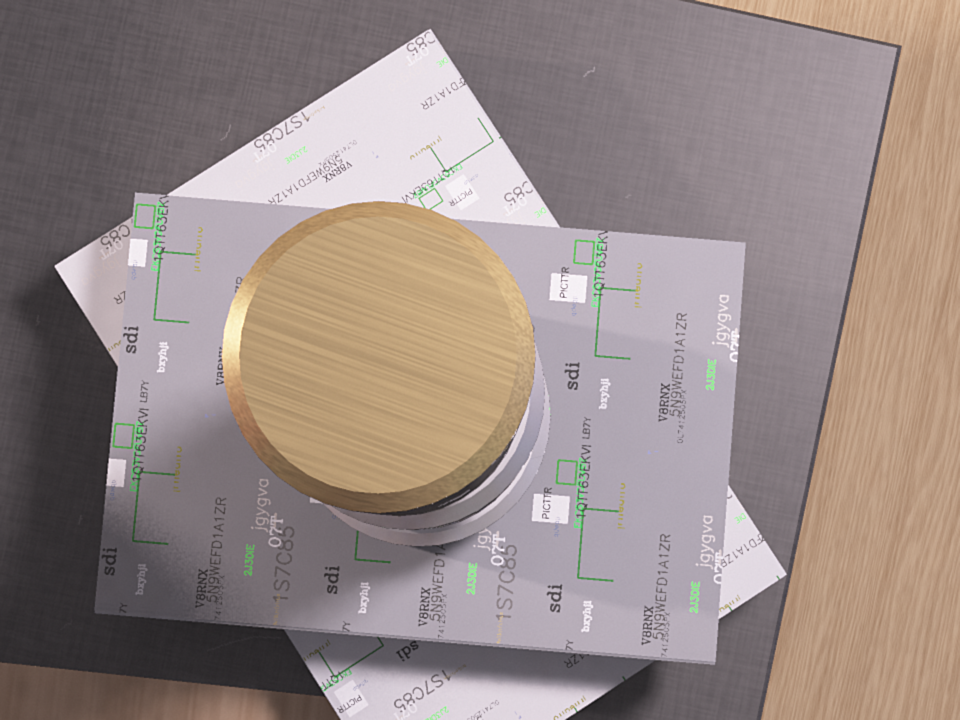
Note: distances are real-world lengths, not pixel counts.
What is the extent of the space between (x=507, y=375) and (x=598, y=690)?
31.0cm

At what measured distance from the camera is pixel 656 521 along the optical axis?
68.4 centimetres

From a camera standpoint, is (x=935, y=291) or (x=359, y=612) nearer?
(x=359, y=612)

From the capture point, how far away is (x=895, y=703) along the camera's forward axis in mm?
1418

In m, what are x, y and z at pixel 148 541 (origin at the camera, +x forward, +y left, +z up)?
(0.683, 0.112, -0.062)

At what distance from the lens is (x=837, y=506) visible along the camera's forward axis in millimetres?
1429

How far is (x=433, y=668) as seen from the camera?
0.707m

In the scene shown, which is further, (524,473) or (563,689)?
(563,689)

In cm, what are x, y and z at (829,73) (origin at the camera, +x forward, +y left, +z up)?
(75.6, -13.1, 10.8)

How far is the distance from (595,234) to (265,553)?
157 millimetres

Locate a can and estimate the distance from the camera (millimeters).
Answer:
[379,358], 420 millimeters

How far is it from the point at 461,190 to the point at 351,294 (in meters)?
0.304

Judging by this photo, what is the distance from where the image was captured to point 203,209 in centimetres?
69.3

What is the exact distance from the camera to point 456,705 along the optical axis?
706mm

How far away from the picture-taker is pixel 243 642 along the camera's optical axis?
2.423 feet

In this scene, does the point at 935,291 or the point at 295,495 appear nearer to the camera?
the point at 295,495

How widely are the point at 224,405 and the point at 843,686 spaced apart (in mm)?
836

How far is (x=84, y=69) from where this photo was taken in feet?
2.480
